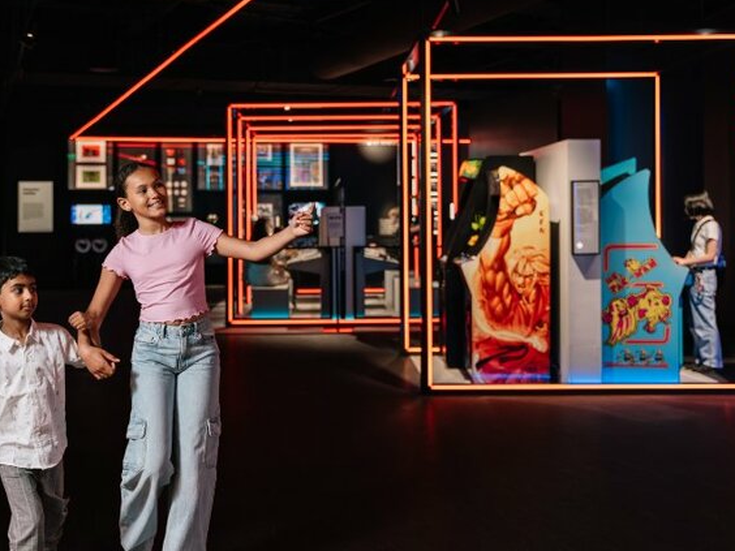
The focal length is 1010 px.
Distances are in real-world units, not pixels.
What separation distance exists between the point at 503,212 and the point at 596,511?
350 centimetres

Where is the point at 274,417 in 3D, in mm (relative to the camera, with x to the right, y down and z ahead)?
(-618, 940, 6718)

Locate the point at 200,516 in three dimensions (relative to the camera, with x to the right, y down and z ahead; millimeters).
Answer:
(-560, 805, 3387)

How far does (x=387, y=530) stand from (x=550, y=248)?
4.06m

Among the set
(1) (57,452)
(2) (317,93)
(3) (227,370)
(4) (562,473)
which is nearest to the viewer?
(1) (57,452)

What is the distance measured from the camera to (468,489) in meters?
4.93

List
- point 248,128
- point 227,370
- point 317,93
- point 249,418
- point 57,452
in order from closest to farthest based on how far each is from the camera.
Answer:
point 57,452 < point 249,418 < point 227,370 < point 248,128 < point 317,93

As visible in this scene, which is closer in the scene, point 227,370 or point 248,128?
point 227,370

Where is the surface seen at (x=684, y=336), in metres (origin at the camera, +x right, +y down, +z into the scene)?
(3.27, 0.63, 10.64)

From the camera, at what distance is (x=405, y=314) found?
979 cm

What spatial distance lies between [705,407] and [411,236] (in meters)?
6.05

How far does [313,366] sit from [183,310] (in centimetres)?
571

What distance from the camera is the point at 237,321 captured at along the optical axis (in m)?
12.3

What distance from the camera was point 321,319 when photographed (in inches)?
491

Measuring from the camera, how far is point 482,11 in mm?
11255

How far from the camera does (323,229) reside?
12283mm

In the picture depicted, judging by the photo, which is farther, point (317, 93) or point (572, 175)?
point (317, 93)

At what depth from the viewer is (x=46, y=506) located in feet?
10.9

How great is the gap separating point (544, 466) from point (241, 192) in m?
7.79

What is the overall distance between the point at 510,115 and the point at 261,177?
5.31 metres

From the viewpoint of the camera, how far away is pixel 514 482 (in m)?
5.07

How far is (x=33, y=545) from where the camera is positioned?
3.11 meters
